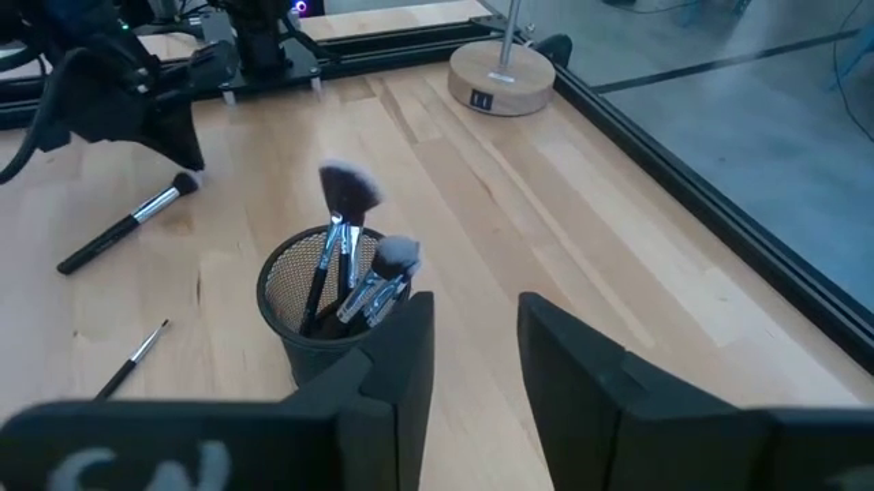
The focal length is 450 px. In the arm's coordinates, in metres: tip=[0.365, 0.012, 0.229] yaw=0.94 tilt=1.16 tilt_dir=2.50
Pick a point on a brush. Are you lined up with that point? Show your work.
Brush: pixel (183, 186)
Spot straight below the gripper: below the picture
Offset right in the picture ≈ -0.265 m
Offset up in the picture ≈ 0.302 m
Picture right, in the arm's axes = (cos(yaw), sin(yaw)) = (cos(0.94), sin(0.94)) = (0.590, 0.808)
Picture up, in the arm's axes = (-sin(yaw), cos(yaw)) = (-0.808, 0.590)
Move = offset right * picture right + offset up * picture up = -0.265 * (0.590, 0.808) + 0.302 * (-0.808, 0.590) = (-0.400, -0.036) m
New position = tip + move = (0.365, 0.012) + (-0.400, -0.036) = (-0.035, -0.024) m
Length of the move = sqrt((-0.400)^2 + (-0.036)^2) = 0.402 m
Lined up (within 0.02 m)? 0.402 >= 0.02, so no
